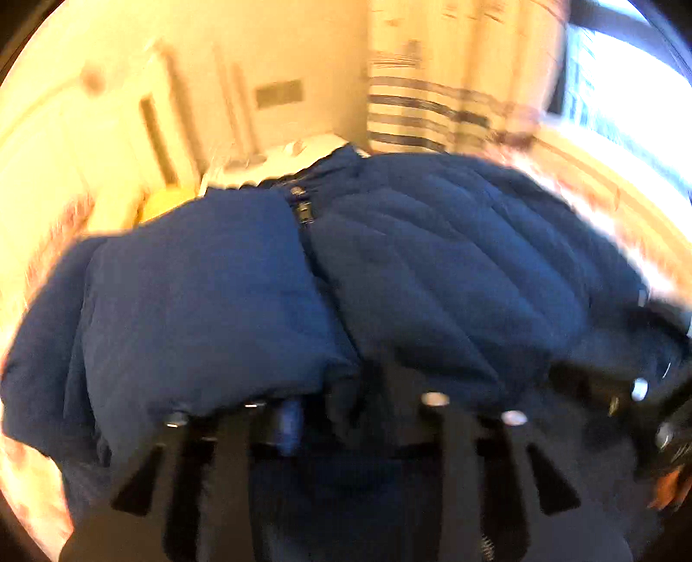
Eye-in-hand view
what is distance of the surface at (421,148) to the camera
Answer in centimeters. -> 72.2
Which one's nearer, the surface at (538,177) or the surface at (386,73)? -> surface at (538,177)
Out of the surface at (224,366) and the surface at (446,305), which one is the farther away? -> surface at (446,305)
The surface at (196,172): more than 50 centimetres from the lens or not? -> Yes
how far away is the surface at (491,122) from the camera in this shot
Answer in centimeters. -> 39.0
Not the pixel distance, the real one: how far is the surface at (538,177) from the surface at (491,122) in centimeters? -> 14.4
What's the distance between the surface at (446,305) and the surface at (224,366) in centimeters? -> 11.0
